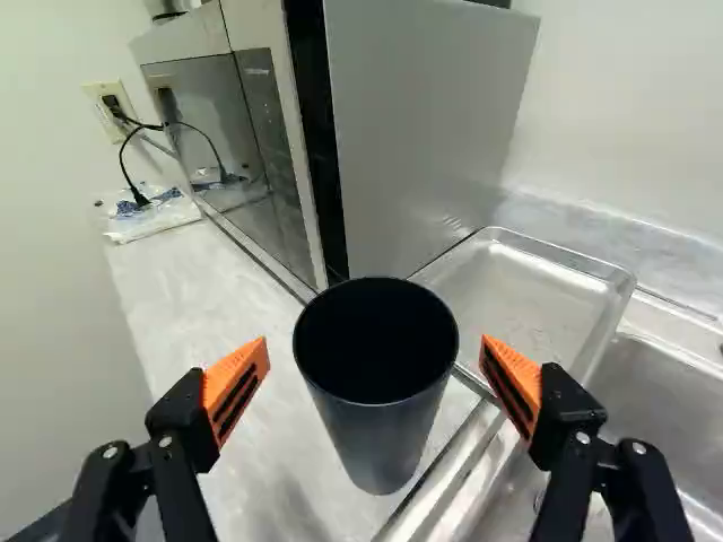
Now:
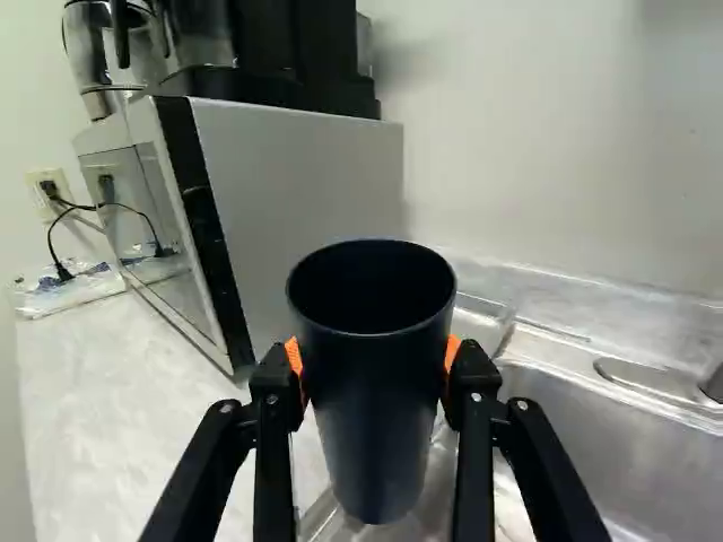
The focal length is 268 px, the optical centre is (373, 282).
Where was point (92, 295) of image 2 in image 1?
[171, 222]
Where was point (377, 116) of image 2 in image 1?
[508, 6]
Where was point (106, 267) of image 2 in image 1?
[178, 192]
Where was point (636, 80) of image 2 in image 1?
out of view
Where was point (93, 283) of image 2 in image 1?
[169, 210]
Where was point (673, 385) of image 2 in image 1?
out of view
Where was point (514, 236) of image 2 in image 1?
[655, 184]
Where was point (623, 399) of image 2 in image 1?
out of view
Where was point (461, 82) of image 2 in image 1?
out of view
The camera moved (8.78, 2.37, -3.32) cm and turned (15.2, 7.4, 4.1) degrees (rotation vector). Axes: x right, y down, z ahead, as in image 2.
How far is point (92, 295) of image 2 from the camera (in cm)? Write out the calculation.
Same point in image 1: (171, 222)
Lens distortion: too large to triangulate
Depth by eye ~ 56.4 cm
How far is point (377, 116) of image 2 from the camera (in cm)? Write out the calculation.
Same point in image 1: (508, 6)
Lens distortion: too large to triangulate
Depth by eye ~ 45.6 cm
